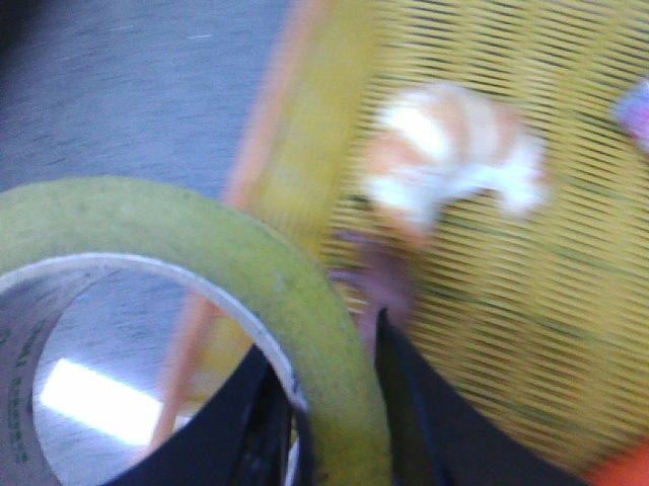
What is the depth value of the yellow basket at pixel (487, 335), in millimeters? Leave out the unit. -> 277
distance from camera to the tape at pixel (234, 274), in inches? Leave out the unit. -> 3.5
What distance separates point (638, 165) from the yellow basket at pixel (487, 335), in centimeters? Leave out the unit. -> 14.1
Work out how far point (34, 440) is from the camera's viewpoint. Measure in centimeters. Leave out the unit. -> 12.3
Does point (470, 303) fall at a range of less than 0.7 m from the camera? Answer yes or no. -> Yes
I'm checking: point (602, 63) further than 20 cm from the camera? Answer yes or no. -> Yes
